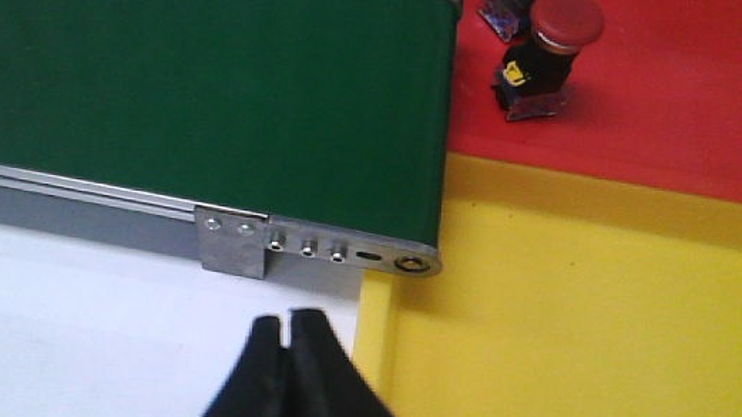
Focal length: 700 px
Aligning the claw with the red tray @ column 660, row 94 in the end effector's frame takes 9.1 inches right and 1.4 inches down.
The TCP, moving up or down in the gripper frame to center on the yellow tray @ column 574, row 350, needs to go 5.5 inches down.
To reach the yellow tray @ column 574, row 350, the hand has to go right.
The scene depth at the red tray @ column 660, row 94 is 17.6 inches.
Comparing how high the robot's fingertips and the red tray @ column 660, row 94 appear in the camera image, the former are lower.
